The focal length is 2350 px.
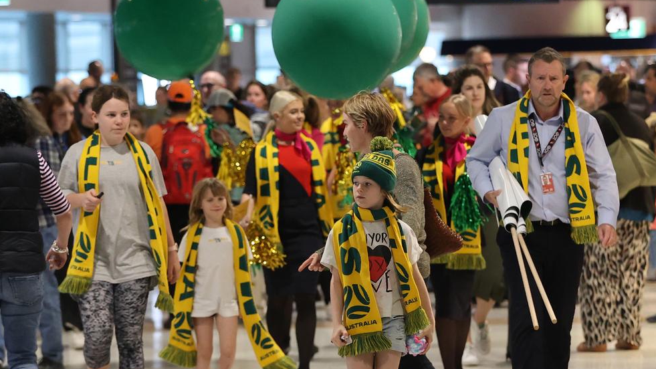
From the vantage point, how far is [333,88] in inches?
465

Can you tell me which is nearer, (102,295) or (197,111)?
(102,295)

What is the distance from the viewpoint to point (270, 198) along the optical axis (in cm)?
1408

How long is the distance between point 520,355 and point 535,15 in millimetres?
46221

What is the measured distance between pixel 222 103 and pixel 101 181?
7045 mm

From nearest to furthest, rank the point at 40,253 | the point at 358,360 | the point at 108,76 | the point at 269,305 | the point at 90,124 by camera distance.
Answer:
the point at 358,360 < the point at 40,253 < the point at 269,305 < the point at 90,124 < the point at 108,76

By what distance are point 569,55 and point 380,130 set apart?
40352 millimetres

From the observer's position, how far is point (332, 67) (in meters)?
11.5

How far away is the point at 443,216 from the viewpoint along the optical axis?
13.4m

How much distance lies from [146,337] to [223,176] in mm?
2654

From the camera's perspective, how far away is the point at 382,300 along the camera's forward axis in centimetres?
910

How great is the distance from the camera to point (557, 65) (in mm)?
11231

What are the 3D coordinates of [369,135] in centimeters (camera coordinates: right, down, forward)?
(17, -20, 977)

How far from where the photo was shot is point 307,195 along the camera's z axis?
1416 centimetres

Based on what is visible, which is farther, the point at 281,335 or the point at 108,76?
the point at 108,76

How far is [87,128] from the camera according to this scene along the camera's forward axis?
60.1 feet

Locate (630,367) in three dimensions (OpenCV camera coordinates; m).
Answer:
(1.95, 1.18, 15.16)

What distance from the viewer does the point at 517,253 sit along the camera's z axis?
10476 mm

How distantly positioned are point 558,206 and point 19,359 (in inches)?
103

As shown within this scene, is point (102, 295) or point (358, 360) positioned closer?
point (358, 360)

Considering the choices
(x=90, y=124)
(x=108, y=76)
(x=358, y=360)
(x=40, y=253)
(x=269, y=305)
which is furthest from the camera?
(x=108, y=76)

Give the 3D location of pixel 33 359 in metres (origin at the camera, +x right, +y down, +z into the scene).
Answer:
(-1.36, 0.81, 10.84)

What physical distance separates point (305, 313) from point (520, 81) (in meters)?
15.2
